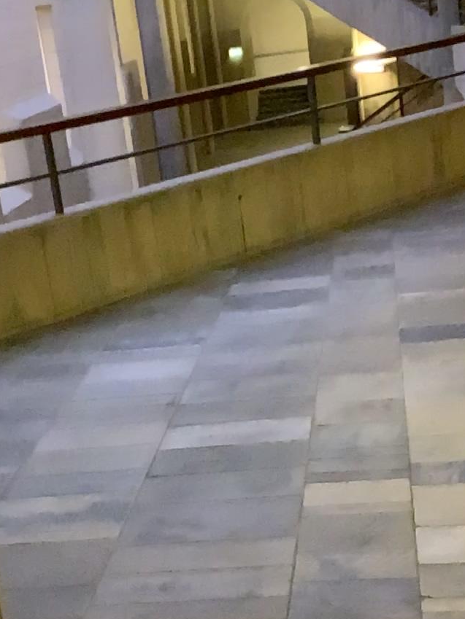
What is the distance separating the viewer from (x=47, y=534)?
3.29 m

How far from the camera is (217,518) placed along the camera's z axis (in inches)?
128

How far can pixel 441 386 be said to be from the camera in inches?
156

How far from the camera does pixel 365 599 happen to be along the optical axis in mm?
2726

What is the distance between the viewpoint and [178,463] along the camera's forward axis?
367cm
